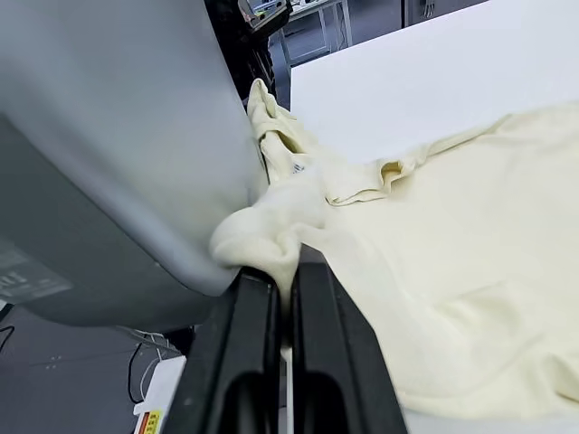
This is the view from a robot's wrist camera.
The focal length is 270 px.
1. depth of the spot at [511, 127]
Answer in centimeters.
~28.2 cm
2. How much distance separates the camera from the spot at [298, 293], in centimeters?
~6.7 cm
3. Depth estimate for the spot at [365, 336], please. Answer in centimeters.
~6.1 cm
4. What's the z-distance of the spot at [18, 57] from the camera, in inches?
~2.9 in
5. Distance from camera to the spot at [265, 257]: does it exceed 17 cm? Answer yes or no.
no
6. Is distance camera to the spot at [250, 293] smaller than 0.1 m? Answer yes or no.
yes
